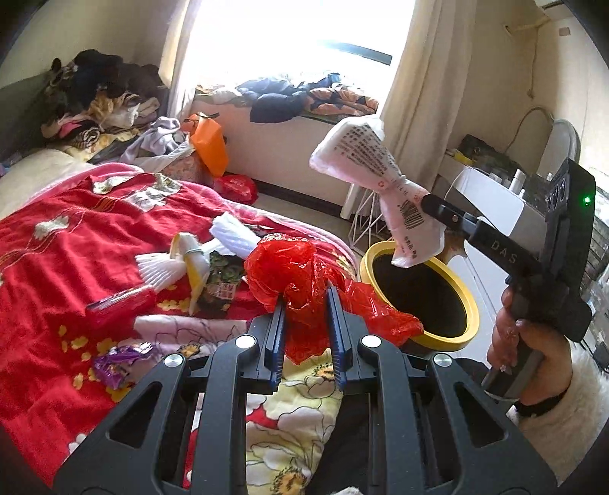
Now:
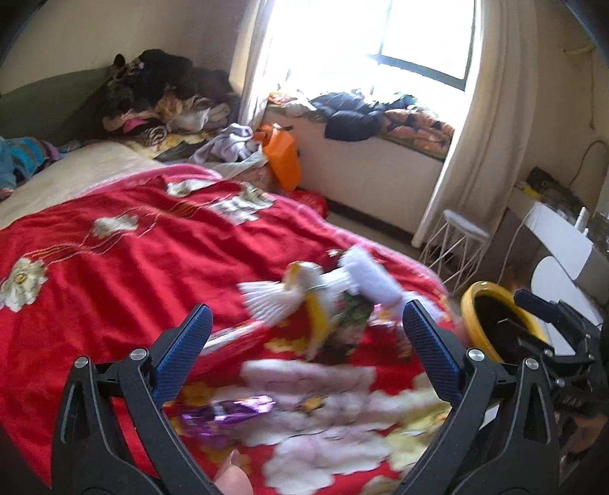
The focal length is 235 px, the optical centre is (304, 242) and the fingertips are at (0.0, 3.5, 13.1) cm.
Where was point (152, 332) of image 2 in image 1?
[75, 303]
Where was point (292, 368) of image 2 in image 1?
[172, 320]
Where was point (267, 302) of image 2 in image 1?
[156, 270]
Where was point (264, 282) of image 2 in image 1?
[155, 254]
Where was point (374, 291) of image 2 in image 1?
[236, 250]
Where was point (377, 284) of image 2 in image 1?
[237, 243]
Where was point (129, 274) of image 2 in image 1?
[60, 264]
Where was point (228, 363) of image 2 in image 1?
[122, 319]
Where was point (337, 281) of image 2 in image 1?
[213, 246]
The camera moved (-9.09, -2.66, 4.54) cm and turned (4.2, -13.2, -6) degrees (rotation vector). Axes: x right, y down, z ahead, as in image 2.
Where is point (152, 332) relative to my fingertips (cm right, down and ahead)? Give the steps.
Match in image 1: (75, 303)
Lens distortion: too large to triangulate
Depth ≈ 18.0 cm
Right of the camera ≈ -14.6 cm
Down from the camera ≈ 8.7 cm
From the fingertips = (right, down, depth) - fingertips = (-14.6, 8.7, 18.0) - (0.0, 3.5, 13.1) = (-14.6, 5.2, 4.9) cm
Would closing now pinch that exact spot? no
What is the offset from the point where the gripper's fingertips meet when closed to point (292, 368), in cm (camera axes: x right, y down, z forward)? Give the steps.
Match in image 1: (172, 320)
Lens distortion: too large to triangulate
Depth ≈ 19.6 cm
Right of the camera ≈ -1.1 cm
Down from the camera ≈ 11.7 cm
From the fingertips = (right, down, depth) - fingertips = (-1.1, 11.7, 19.6) - (0.0, 3.5, 13.1) = (-1.1, 8.2, 6.5) cm
Would closing now pinch that exact spot? no
